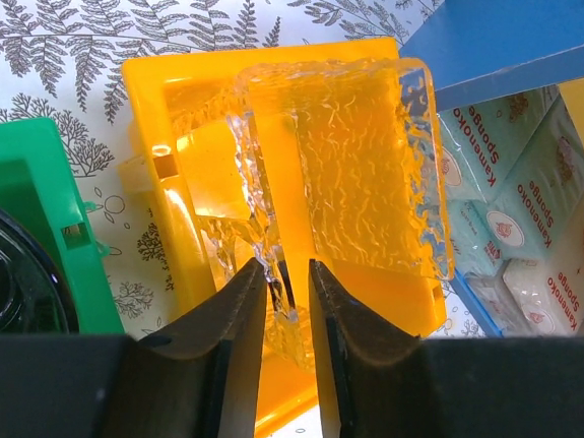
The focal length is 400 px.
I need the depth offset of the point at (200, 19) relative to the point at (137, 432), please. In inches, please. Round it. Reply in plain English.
The point at (200, 19) sits 7 in further back.
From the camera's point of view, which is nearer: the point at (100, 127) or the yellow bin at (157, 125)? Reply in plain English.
Pretty sure it's the yellow bin at (157, 125).
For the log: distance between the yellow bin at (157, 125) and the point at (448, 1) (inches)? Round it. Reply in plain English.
That's roughly 11 in.
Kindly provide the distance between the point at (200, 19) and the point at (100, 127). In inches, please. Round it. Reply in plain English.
Roughly 3 in.
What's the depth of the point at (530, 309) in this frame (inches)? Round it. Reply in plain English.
I'd estimate 11 in.
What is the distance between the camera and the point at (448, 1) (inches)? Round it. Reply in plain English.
12 in from the camera.
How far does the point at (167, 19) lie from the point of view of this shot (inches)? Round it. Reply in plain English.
It's 8 in away.
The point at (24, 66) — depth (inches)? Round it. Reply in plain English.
I'd estimate 7 in.
